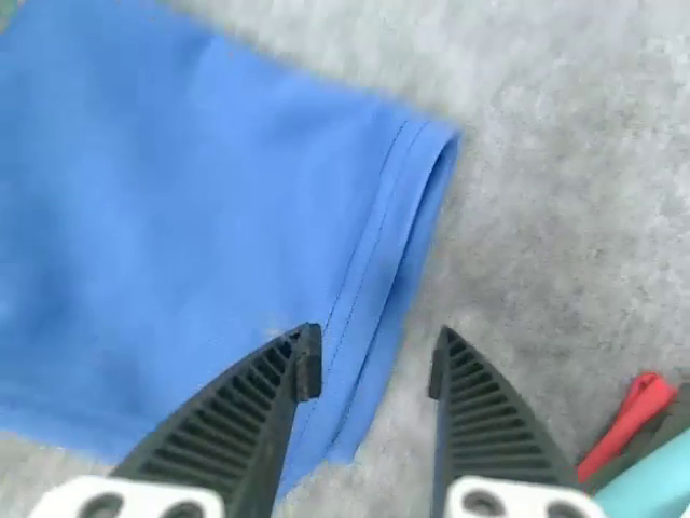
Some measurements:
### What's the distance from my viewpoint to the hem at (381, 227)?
Its depth is about 20.5 cm.

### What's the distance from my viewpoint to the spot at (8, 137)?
Its depth is about 18.8 cm.

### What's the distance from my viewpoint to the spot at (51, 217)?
Its depth is about 19.1 cm.

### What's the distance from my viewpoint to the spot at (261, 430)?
Its depth is about 9.3 cm.

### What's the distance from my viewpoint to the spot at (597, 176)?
Its depth is about 22.3 cm.

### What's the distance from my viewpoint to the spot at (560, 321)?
Its depth is about 22.2 cm.

